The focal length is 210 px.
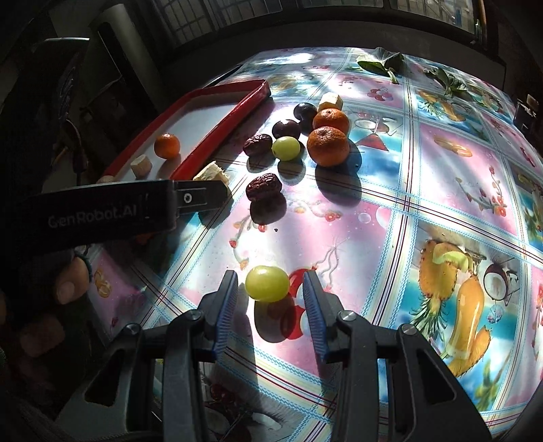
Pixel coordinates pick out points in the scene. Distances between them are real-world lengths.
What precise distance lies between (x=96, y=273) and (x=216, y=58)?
5.685ft

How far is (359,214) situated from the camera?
0.143m

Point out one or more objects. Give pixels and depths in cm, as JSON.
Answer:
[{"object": "green grape", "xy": [266, 283], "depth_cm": 11.3}]

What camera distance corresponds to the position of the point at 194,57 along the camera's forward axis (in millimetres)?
1258

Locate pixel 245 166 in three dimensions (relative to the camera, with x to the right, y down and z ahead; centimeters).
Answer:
(-2.4, -5.9, 20.6)

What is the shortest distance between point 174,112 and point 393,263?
1.429 ft

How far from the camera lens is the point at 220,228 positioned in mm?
168

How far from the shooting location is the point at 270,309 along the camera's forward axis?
0.122 metres

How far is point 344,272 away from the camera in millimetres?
124

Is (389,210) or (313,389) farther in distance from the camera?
(389,210)

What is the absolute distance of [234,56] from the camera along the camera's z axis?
3.858 ft

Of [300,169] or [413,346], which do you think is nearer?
[413,346]

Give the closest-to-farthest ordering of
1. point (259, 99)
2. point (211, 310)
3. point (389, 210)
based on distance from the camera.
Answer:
point (211, 310) < point (389, 210) < point (259, 99)

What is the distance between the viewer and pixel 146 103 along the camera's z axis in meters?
1.360

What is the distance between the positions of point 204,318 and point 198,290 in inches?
2.81

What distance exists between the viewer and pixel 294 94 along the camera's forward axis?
27.9 centimetres

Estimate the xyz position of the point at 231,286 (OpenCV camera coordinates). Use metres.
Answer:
(-0.019, 0.031, 0.102)

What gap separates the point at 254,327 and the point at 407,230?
4.86 inches
